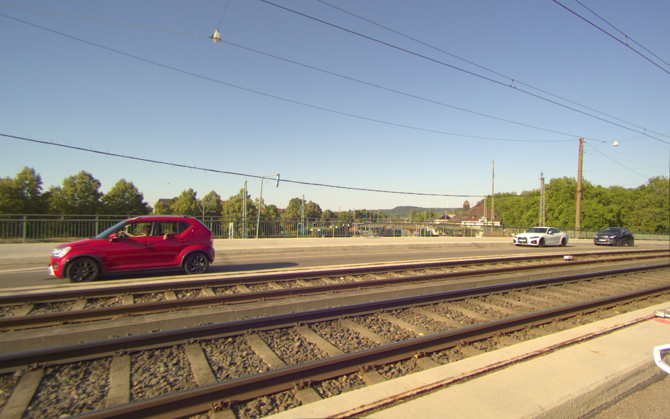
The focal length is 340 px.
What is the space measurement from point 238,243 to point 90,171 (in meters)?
68.9

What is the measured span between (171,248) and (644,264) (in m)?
13.8

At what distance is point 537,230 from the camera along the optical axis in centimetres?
2395

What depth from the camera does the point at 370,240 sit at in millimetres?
19827

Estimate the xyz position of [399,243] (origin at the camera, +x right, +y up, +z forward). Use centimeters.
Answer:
(357, -176, 1986)

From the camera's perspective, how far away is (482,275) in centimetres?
759

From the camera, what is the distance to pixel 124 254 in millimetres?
8265

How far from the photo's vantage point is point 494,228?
31587 mm

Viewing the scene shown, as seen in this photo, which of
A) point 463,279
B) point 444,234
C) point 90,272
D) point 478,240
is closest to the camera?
point 463,279

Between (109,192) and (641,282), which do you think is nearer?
(641,282)

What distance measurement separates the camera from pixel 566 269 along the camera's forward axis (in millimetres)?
9327

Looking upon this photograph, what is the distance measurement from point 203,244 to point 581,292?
8.77m

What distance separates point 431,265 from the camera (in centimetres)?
1007

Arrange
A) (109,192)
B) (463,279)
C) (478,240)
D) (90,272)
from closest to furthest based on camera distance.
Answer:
(463,279) → (90,272) → (478,240) → (109,192)

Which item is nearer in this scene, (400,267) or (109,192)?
(400,267)

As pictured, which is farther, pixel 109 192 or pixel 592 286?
pixel 109 192

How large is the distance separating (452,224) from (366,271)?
21.9 m

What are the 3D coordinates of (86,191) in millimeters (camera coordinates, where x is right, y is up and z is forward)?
(-44894, 3550, 61483)

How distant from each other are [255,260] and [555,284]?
28.6ft

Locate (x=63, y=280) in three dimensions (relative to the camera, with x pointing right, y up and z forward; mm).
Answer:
(-6386, -1524, 8012)

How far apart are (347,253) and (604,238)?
27560 millimetres

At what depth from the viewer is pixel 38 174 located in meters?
55.6

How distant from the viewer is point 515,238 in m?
24.4
